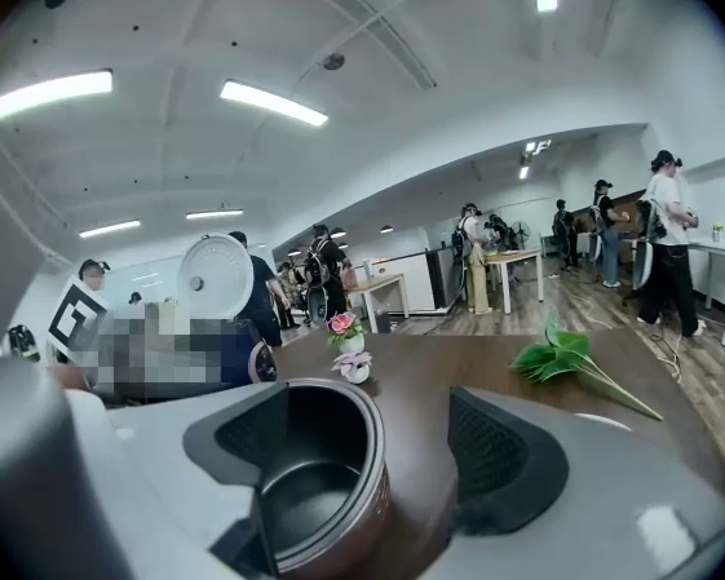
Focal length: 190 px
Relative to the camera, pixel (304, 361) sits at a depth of 64.0cm.
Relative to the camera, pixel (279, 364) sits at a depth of 64.9cm.
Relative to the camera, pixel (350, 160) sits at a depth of 309.3cm.
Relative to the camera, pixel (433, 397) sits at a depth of 33.6cm.
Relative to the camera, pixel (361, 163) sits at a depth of 299.4cm.
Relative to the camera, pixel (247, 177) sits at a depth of 382.4cm.
